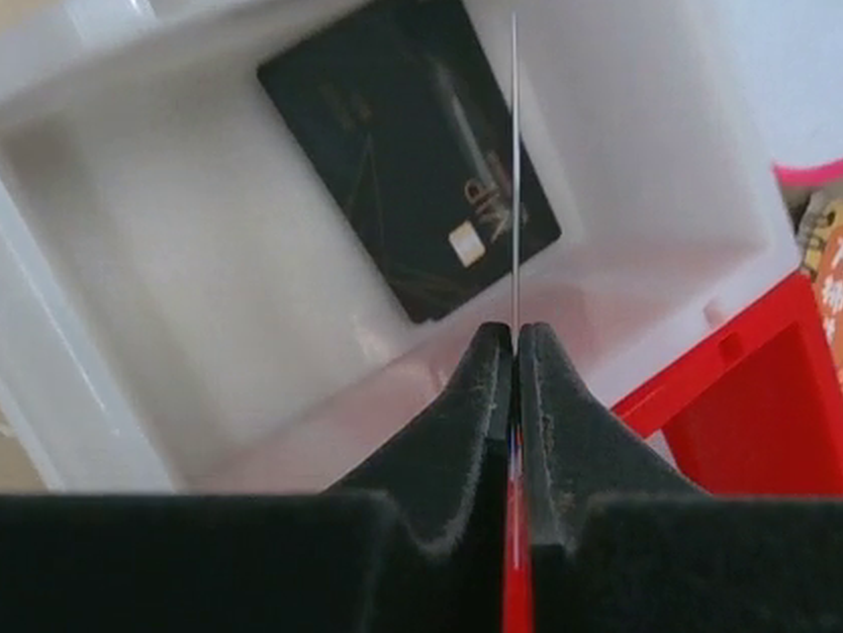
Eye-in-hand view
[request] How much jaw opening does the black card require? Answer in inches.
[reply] Maybe 2.4 in.
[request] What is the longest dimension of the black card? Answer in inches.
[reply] Estimated 3.5 in.
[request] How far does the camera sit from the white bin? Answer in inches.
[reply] Maybe 9.0 in.
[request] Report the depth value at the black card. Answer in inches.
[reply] That's 9.8 in.
